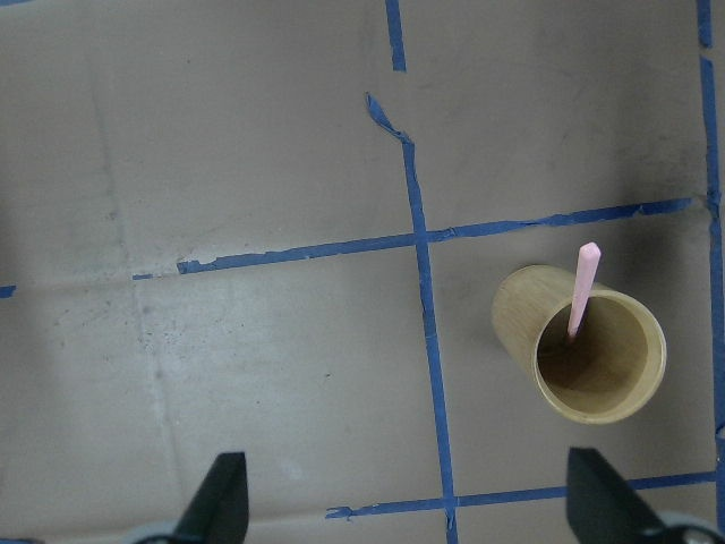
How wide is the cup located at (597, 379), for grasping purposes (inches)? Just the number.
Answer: 3.0
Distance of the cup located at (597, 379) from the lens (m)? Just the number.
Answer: 0.363
